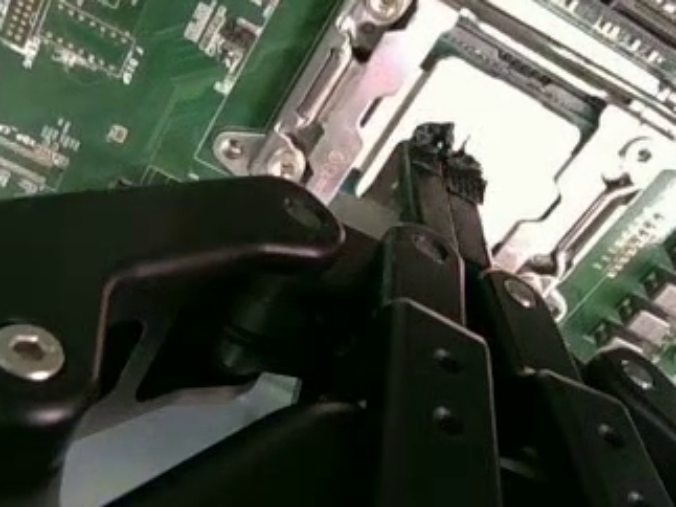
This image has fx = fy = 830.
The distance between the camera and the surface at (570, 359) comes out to 11cm.
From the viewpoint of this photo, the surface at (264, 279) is 11cm away.
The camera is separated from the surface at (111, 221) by 9cm.
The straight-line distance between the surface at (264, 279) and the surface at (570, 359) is 4cm.
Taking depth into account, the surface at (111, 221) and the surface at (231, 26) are 10cm apart.
